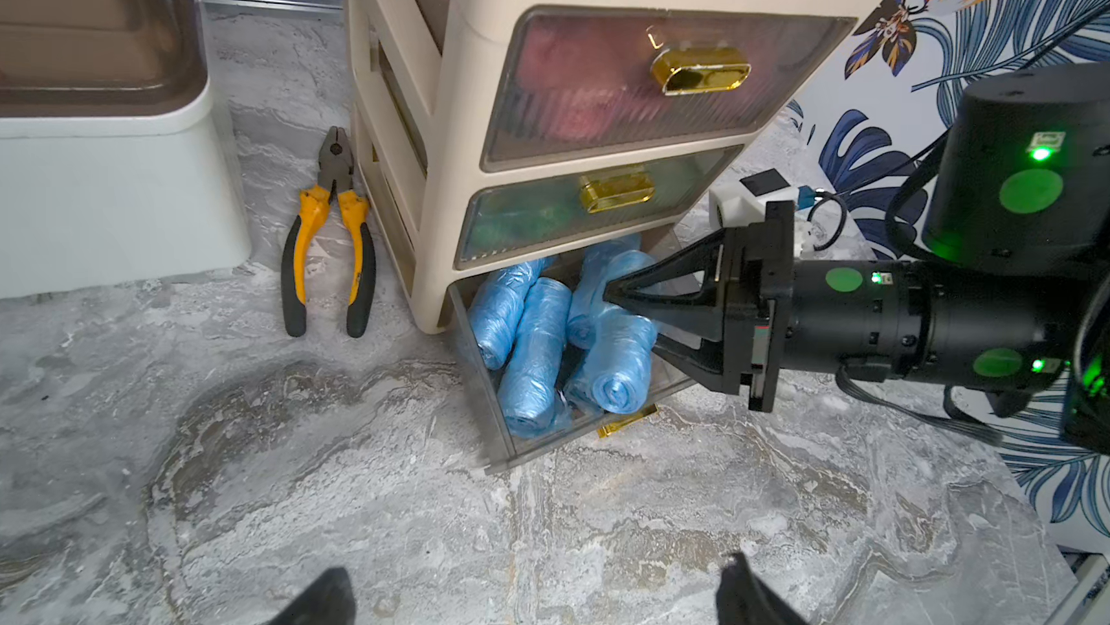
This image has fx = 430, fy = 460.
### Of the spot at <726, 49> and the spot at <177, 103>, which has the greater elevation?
the spot at <726, 49>

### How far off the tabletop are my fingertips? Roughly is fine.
20 centimetres

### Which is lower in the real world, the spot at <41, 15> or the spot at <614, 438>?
the spot at <614, 438>

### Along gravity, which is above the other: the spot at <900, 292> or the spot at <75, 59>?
the spot at <900, 292>

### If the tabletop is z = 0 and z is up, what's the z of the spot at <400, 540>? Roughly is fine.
0 centimetres

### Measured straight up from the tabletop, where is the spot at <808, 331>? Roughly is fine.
16 centimetres

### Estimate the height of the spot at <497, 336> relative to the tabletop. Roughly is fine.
5 centimetres

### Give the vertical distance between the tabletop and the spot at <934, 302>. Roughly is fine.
19 centimetres

